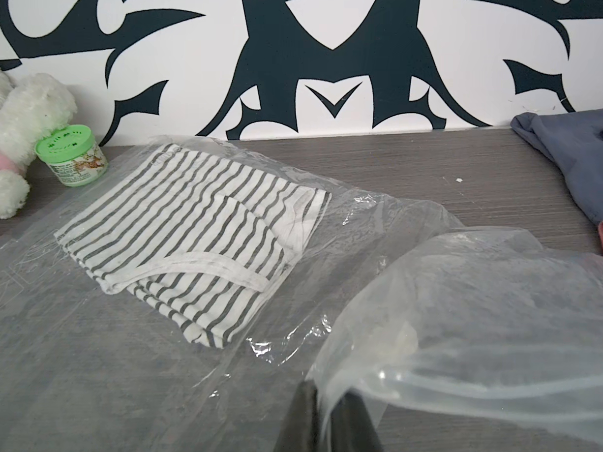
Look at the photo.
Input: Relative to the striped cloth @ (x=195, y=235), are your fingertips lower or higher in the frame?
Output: lower
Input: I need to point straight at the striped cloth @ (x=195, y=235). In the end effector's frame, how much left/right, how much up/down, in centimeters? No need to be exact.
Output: left 14 centimetres and down 10 centimetres
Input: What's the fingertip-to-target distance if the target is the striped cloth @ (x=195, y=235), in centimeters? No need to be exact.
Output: 31 centimetres
